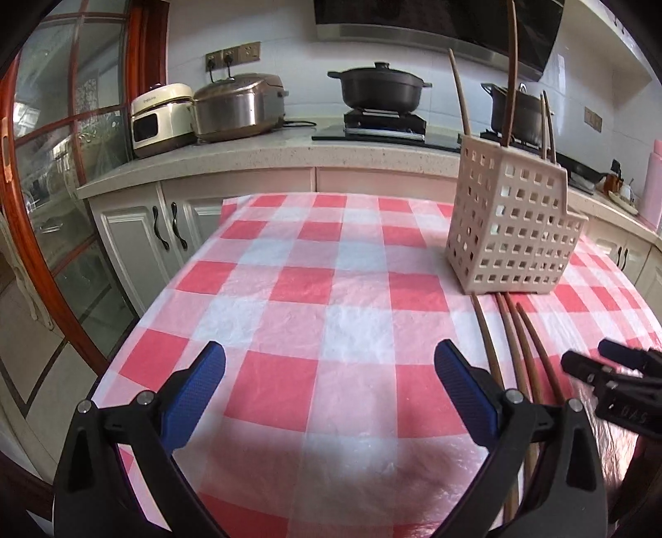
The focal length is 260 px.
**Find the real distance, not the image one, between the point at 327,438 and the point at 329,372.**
Approximately 50 mm.

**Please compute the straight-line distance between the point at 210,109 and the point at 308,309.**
Approximately 654 mm.

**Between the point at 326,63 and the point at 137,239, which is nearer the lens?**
The point at 137,239.

